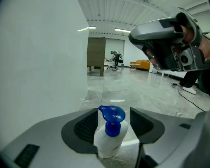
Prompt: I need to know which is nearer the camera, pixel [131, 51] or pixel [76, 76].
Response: Pixel [76, 76]

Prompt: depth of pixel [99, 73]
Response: Approximately 1.64m

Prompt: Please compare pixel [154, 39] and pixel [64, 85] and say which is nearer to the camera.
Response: Pixel [154, 39]

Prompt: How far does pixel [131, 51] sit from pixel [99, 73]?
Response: Approximately 4.07m

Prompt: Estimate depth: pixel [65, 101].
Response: Approximately 0.23m

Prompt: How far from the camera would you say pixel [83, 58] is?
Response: Approximately 0.40m

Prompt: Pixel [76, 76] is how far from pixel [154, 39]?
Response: Approximately 0.35m

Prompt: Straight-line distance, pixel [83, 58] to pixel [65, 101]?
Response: Approximately 0.30m

